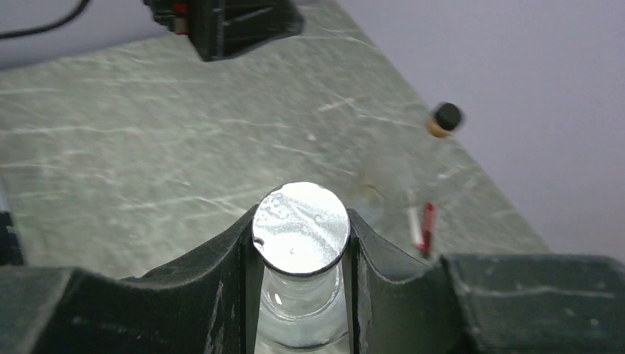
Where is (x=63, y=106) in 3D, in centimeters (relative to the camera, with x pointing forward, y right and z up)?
(50.1, -40.5, 10.9)

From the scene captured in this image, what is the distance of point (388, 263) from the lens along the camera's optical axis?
0.081 metres

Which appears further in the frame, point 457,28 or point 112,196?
point 457,28

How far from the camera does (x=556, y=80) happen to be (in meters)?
0.468

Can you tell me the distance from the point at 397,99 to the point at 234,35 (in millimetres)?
518

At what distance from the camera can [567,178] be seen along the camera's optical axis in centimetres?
50.5

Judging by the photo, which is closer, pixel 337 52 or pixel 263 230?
pixel 263 230

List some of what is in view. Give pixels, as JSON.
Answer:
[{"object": "clear wine bottle", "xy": [301, 310]}]

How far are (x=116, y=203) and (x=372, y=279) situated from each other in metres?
0.484

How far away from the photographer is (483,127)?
0.590 metres

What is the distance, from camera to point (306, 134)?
0.573 m

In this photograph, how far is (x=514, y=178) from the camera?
579mm

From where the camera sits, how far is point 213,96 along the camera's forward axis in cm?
57.0

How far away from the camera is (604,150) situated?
451 mm

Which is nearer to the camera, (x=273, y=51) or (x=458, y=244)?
(x=458, y=244)

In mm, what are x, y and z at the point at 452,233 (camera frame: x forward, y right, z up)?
(541, 228, -98)

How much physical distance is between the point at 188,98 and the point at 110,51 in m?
0.171

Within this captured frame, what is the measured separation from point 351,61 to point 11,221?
0.624 meters
